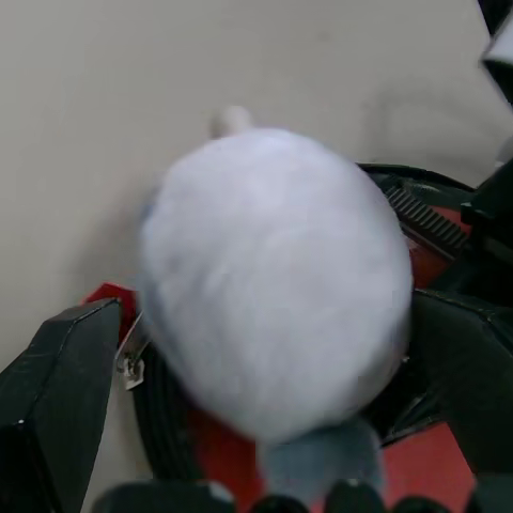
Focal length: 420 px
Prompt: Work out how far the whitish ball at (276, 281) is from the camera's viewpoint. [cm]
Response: Close to 8.4 cm.

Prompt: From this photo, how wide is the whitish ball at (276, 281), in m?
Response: Approximately 0.061 m.

